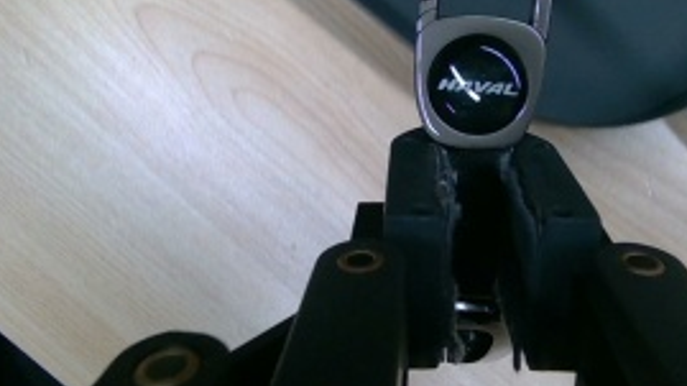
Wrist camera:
[request] Width of the round black logo badge near column 478, row 72 please. Answer in mm.
[reply] 16
[request] Estimate depth: the round black logo badge near column 478, row 72. Answer in mm.
[reply] 90
